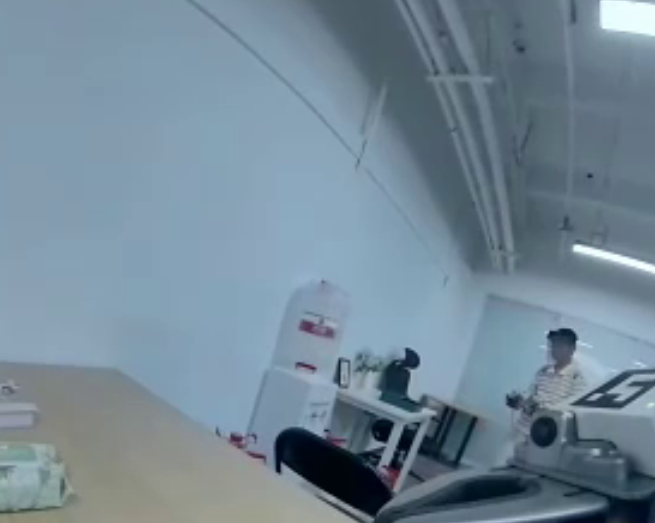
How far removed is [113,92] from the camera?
1073 mm

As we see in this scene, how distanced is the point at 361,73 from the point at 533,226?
13.951ft

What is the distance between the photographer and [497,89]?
356.8 cm

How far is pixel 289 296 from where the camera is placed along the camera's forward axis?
193.3cm

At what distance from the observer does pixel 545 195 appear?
15.035 ft

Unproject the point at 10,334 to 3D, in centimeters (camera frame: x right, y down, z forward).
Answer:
(-89.5, 14.8, 78.3)

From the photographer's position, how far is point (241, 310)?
5.343 feet

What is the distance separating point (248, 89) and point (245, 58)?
14.1 cm

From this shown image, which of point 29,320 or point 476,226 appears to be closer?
point 29,320

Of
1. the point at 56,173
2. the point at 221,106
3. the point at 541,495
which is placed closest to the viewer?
the point at 541,495

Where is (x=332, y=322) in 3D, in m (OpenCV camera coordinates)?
(0.029, 0.306, 1.871)

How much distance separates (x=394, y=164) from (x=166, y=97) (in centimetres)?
194.1

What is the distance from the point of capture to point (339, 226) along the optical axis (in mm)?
2299

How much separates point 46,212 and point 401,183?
2.57 m

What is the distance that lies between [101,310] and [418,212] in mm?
2860

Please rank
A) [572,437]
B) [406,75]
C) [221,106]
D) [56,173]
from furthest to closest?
[406,75] → [221,106] → [56,173] → [572,437]

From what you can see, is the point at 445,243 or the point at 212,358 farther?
the point at 445,243

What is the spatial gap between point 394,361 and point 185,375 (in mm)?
2276

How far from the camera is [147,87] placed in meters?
1.18

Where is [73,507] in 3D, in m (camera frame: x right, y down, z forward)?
(-0.331, 0.308, 0.321)

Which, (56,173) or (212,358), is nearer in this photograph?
(56,173)

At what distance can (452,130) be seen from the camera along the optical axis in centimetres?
289.6

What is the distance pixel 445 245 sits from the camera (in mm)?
4183
